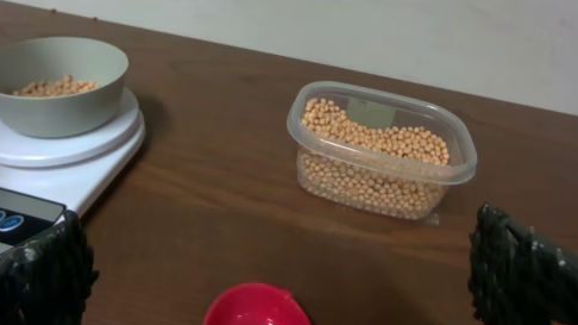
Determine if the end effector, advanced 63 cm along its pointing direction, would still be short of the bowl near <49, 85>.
no

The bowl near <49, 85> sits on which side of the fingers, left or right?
left

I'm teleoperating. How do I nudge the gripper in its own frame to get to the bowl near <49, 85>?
21.2 cm left; 5.3 cm down; 26.5 cm forward

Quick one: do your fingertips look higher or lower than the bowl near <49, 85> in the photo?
lower

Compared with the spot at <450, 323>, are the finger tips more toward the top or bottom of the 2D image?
top

